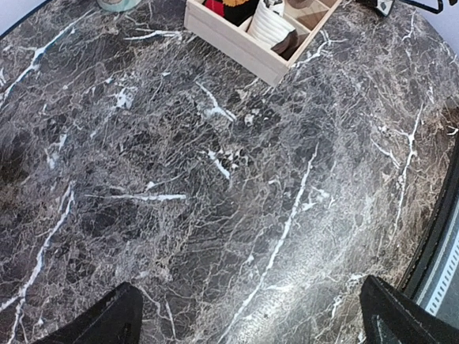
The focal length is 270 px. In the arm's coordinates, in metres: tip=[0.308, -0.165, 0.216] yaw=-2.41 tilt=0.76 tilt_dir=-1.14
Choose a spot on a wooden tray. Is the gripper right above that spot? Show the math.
Wooden tray: pixel (231, 39)
Going straight down, the gripper lands at: (201, 258)
Offset right in the picture ≈ 0.024 m
Offset up in the picture ≈ 0.262 m
Picture right, in the arm's axes = (cos(yaw), sin(yaw)) = (cos(-2.41), sin(-2.41)) = (-0.744, -0.668)
Picture up, in the arm's axes = (-sin(yaw), cos(yaw)) = (0.668, -0.744)
Move = offset right × picture right + offset up × picture up = 0.024 × (-0.744, -0.668) + 0.262 × (0.668, -0.744) = (0.157, -0.211) m
Goal = tip + move = (0.308, -0.165) + (0.157, -0.211) = (0.465, -0.376) m
Length of the move = √(0.157² + (-0.211)²) = 0.263 m
Lined up (within 0.02 m)? 0.263 ≥ 0.02, so no
